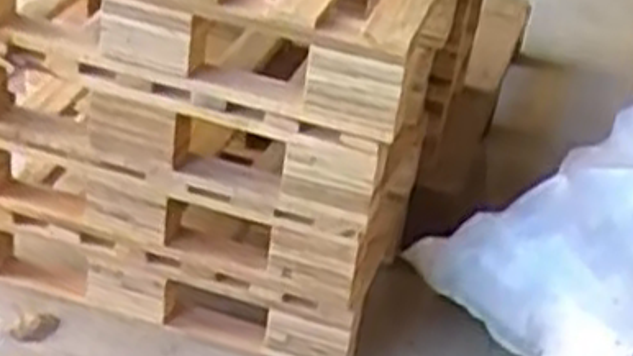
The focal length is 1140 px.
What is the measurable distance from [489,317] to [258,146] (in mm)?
443

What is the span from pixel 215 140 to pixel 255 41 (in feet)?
0.780

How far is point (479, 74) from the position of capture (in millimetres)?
2614

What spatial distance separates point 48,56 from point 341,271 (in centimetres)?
46.8

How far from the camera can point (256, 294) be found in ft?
5.214

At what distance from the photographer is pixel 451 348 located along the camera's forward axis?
1653 millimetres

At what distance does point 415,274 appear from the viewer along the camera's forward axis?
5.833 feet

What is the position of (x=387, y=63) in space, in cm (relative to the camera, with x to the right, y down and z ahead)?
(8.5, -13.7, 135.6)

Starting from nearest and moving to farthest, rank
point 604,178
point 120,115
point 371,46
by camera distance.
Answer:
point 371,46 → point 120,115 → point 604,178

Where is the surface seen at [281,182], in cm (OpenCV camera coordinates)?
(-4.6, 0.6, 149.0)

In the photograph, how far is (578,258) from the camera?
158.1 cm

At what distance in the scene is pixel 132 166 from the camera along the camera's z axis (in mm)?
1536

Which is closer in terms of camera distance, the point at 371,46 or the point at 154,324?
the point at 371,46

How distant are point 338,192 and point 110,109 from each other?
313 mm

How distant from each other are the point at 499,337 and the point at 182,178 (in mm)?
520

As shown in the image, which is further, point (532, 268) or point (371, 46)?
point (532, 268)

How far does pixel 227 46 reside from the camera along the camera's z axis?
171.2cm

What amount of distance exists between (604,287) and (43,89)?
92.4 cm

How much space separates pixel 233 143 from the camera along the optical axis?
4.868ft

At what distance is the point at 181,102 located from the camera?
1.455m

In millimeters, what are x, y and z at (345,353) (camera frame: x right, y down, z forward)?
(40, 243, 1588)

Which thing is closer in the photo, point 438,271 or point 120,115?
point 120,115

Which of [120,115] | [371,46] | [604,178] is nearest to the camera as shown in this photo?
[371,46]
